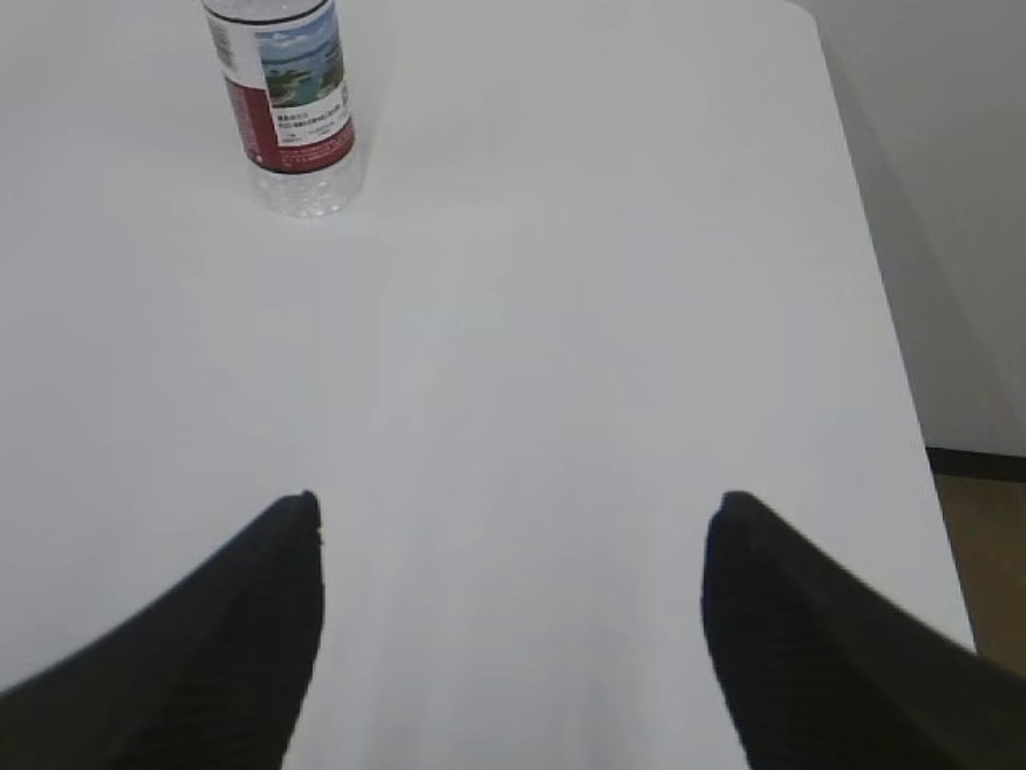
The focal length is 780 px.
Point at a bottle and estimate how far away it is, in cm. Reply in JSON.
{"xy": [279, 48], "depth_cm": 38.0}
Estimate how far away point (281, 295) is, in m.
0.427
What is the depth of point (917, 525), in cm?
36.3
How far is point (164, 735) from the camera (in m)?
0.070
